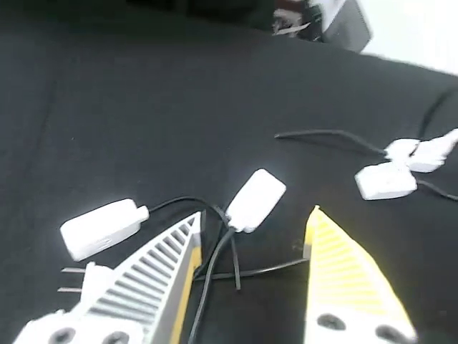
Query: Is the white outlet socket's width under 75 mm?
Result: Yes.
